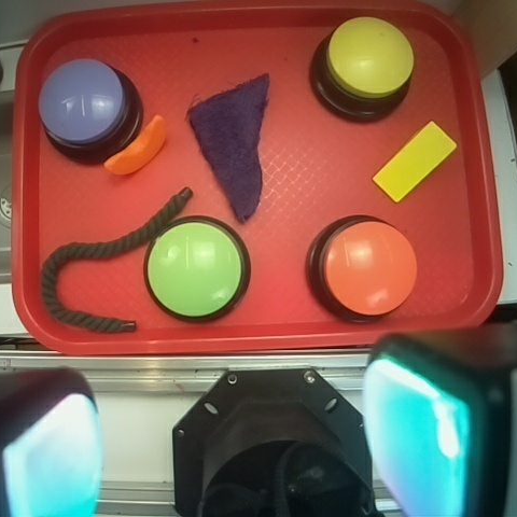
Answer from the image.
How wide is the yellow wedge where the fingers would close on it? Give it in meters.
0.033 meters
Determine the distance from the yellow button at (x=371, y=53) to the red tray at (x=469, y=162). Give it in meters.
0.129 meters
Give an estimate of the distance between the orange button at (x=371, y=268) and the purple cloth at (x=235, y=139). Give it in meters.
0.153 meters
